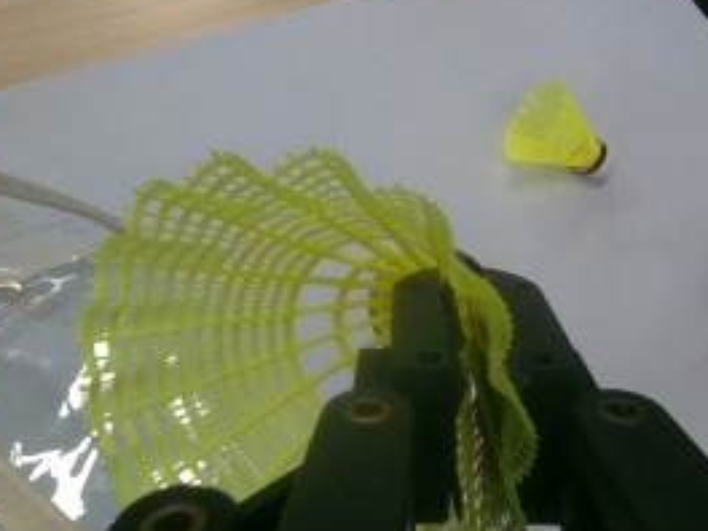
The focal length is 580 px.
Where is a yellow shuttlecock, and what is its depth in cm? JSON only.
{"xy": [548, 140], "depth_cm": 41.3}
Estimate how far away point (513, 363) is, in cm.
8.2
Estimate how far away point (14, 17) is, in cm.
39.7
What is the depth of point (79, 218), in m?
0.334
